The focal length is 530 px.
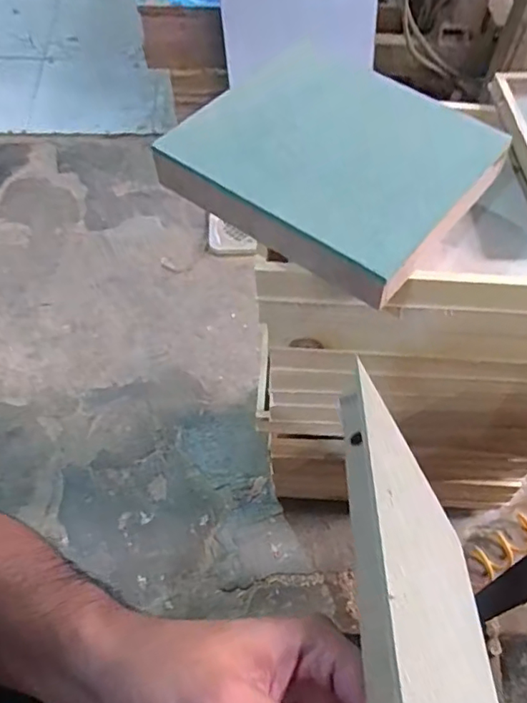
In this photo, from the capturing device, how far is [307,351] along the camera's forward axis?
53.8 cm

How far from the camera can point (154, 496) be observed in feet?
3.094

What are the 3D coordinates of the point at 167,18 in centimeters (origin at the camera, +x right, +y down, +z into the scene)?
(-17.3, -63.0, 125.5)

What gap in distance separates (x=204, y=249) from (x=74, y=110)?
50.8 centimetres

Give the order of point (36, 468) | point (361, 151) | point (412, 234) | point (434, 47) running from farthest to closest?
1. point (434, 47)
2. point (36, 468)
3. point (361, 151)
4. point (412, 234)

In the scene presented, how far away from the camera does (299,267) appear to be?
460 millimetres

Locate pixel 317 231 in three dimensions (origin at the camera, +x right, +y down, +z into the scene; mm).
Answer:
(45, -86, 435)

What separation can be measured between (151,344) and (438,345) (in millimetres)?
729

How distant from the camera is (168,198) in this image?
4.467ft

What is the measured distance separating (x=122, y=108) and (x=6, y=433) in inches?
33.72

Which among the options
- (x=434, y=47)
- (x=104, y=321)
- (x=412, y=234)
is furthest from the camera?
(x=434, y=47)

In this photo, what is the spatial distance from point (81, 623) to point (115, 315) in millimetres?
997

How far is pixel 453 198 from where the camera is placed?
1.501 feet

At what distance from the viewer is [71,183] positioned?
4.710 feet

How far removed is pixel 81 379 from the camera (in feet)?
3.580

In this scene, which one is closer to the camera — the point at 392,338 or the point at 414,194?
the point at 414,194

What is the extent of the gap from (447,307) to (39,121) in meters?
1.320

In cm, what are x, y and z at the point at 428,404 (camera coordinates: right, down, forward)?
(19.3, 6.3, 59.9)

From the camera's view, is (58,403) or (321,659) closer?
(321,659)

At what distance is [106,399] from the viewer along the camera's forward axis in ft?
3.478

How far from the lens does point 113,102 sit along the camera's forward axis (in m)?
1.475

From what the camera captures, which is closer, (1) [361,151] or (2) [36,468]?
(1) [361,151]

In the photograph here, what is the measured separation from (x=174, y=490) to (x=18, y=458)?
271 mm
